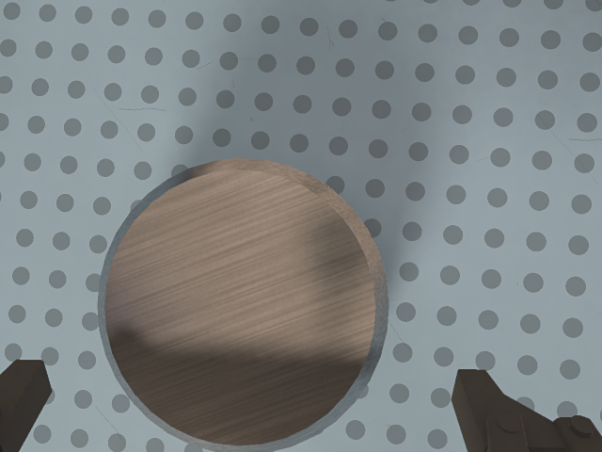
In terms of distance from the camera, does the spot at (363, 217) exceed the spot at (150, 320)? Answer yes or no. Yes.
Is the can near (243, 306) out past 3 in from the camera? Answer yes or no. Yes.
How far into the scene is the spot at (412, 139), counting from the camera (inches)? 7.1
